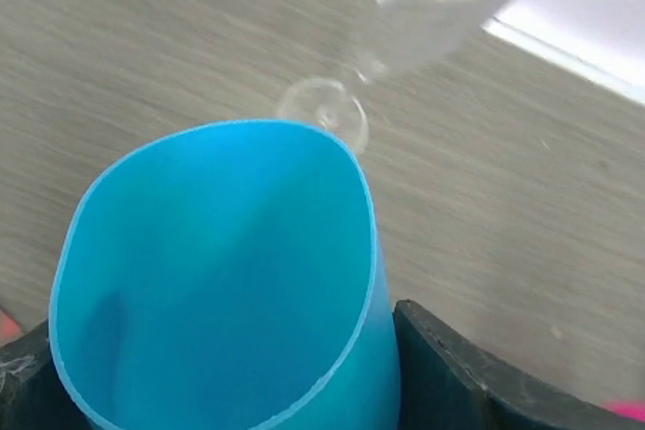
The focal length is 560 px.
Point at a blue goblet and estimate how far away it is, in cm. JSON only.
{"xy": [222, 337], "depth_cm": 17.0}
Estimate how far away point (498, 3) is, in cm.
21.2
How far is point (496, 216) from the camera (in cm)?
41.5
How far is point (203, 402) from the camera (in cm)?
17.1
